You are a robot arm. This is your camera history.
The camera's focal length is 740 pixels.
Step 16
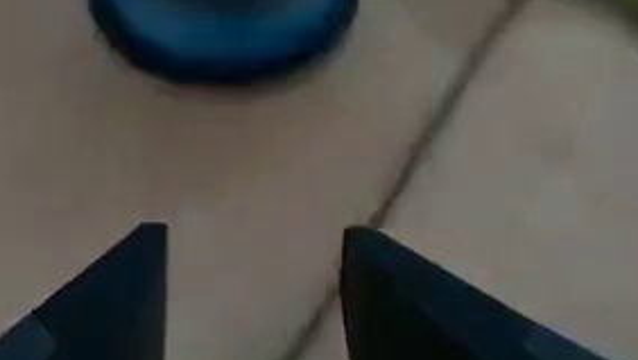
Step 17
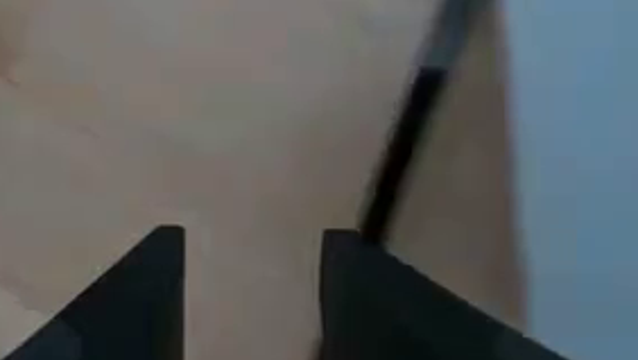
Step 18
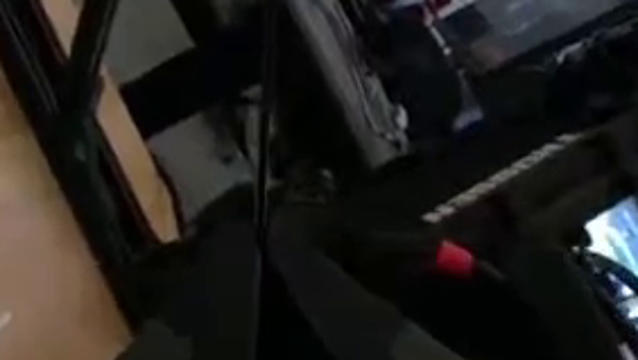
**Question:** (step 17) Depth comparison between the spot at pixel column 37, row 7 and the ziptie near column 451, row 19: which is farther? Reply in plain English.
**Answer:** The spot at pixel column 37, row 7 is the more distant one.

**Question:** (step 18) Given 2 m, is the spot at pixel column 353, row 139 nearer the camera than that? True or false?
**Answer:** true

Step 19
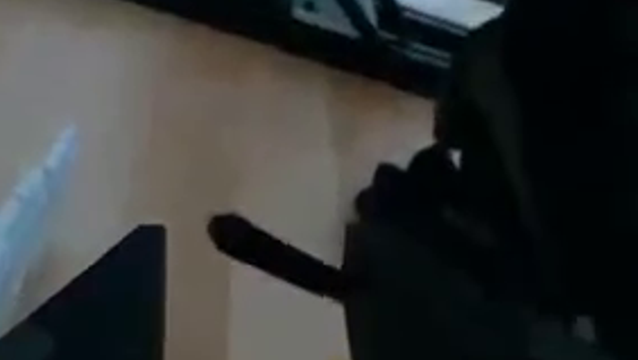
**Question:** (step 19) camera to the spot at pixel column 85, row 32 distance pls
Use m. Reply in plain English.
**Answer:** That's 0.343 m.

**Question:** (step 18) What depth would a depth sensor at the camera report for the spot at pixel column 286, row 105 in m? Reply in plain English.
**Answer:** The depth is 0.920 m.

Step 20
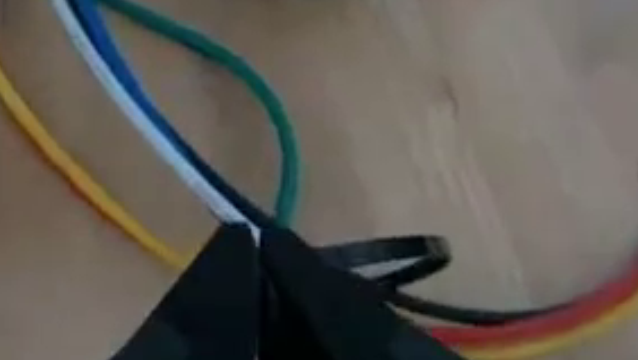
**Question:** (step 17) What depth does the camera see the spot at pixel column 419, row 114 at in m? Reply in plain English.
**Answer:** Approximately 0.125 m.

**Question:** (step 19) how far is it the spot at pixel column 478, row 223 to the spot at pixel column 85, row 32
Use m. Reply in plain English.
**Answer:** About 0.199 m apart.

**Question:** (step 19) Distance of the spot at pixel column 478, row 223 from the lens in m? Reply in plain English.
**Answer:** 0.301 m.

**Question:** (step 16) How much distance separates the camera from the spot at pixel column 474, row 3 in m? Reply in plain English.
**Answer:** Estimated at 0.189 m.

